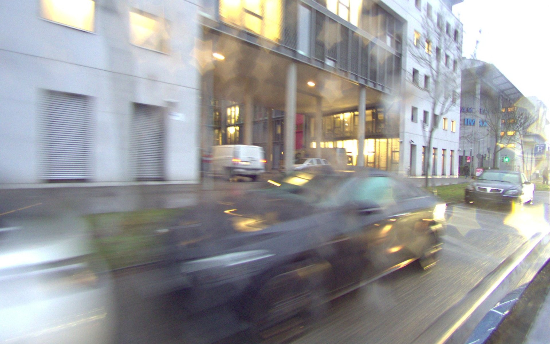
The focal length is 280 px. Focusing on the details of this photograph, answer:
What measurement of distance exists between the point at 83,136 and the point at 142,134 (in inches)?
85.4

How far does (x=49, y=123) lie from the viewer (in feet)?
31.0

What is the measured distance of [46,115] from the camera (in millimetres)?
9382

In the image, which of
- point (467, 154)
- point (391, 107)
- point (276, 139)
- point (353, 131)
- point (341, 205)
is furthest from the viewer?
point (467, 154)

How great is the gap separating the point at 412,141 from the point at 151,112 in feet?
76.9

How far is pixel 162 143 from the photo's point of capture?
1226cm

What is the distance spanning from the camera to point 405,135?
84.8ft

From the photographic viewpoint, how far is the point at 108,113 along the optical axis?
407 inches

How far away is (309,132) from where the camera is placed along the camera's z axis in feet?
120

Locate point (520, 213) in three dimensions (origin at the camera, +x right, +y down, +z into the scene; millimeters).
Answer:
(8475, 1447, 9659)

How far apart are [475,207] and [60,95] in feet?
49.3

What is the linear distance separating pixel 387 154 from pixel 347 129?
18.9ft

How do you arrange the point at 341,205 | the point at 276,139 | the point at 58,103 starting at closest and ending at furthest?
the point at 341,205 → the point at 58,103 → the point at 276,139

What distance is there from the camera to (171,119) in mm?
11861

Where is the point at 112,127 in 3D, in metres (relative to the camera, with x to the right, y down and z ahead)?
(-5.84, -1.45, 10.45)

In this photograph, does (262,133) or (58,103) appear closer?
(58,103)

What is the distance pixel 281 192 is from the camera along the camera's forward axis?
3544mm

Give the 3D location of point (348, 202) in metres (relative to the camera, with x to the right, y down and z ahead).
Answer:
(1.39, 0.58, 5.14)

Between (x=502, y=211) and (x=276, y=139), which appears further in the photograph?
(x=276, y=139)

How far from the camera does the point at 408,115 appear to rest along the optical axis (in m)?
25.9

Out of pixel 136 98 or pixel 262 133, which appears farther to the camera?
pixel 262 133

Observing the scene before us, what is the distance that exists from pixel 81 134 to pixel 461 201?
47.7ft

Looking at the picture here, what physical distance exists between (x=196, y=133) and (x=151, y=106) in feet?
6.87
